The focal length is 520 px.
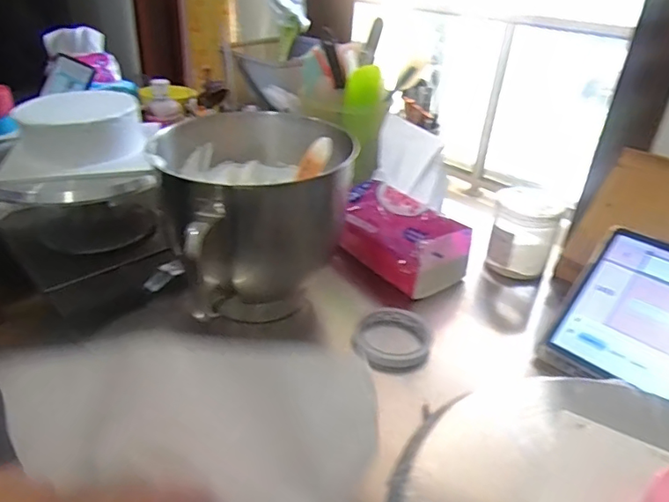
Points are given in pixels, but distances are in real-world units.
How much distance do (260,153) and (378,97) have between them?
232 millimetres

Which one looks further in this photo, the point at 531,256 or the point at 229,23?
the point at 229,23

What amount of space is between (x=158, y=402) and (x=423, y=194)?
0.591 metres

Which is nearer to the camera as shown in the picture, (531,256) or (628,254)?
(628,254)

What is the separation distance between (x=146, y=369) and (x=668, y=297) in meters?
0.595

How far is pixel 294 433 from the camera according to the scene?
0.646 ft

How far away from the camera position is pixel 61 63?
134.6 centimetres

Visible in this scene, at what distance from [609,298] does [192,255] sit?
0.461 metres

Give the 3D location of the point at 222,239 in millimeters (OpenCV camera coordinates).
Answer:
(-124, -13, 567)

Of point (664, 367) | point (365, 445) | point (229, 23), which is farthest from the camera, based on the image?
point (229, 23)

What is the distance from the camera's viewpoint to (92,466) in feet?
0.530

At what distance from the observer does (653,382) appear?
568mm

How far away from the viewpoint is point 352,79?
0.807 meters

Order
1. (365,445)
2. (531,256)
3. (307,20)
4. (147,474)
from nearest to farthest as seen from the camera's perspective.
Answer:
(147,474), (365,445), (531,256), (307,20)

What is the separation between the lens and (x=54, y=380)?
14.5cm

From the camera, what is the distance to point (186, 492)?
0.180 meters

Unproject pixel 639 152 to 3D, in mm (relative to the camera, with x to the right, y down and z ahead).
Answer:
(410, -133, 743)

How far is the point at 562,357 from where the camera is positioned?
61.8 cm

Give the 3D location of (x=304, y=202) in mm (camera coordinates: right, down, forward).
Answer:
(-34, -53, 568)

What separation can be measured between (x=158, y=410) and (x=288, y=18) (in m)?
0.965

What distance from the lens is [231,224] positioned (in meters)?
0.562

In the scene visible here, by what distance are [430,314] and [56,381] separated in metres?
0.625

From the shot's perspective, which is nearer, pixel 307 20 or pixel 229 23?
pixel 307 20
